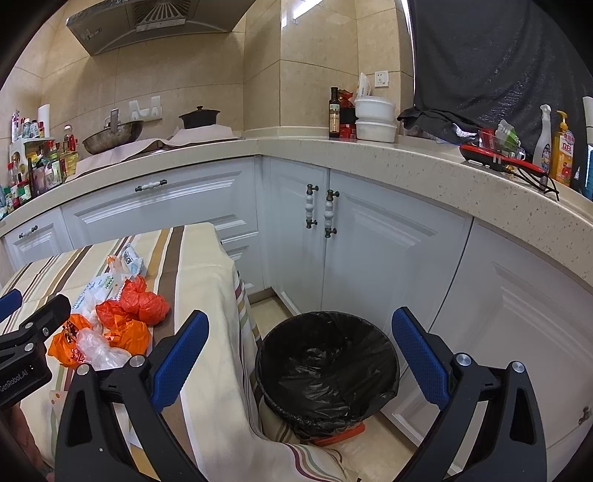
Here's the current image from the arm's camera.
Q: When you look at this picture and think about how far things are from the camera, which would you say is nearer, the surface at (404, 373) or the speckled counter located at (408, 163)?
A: speckled counter located at (408, 163)
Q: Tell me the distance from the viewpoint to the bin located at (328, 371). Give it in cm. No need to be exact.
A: 46
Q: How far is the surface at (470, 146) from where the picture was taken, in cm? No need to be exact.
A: 42
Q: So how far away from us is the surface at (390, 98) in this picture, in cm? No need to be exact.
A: 80
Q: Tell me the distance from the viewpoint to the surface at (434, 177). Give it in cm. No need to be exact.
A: 26
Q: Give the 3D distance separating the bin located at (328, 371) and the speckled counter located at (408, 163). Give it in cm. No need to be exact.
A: 45
